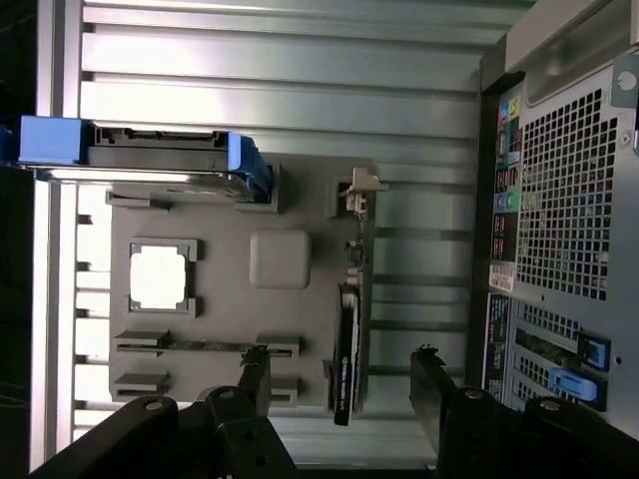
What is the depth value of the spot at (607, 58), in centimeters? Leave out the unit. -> 20.7
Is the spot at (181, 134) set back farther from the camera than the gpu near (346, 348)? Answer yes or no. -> no
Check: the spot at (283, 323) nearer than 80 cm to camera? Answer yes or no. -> yes
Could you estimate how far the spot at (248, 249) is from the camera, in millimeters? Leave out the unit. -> 328
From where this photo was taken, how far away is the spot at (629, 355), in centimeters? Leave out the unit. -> 17.9
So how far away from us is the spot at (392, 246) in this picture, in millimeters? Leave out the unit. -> 336
